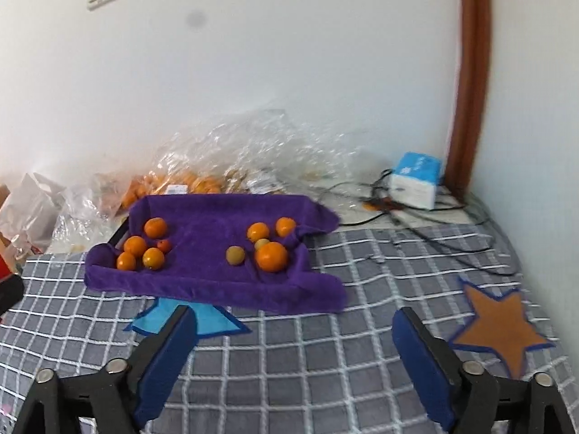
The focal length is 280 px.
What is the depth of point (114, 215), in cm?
45.5
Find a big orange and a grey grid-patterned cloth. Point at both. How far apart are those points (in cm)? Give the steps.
Big orange: at (272, 258), depth: about 36.3 cm
Grey grid-patterned cloth: at (303, 413), depth: about 23.3 cm
Gap across the image: about 14.9 cm
Depth gap = 36.3 - 23.3 = 13.0 cm
Total distance = sqrt(gap across the image^2 + depth gap^2) = sqrt(14.9^2 + 13.0^2) = 19.8 cm
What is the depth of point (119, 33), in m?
0.394
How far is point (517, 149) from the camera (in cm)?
39.2
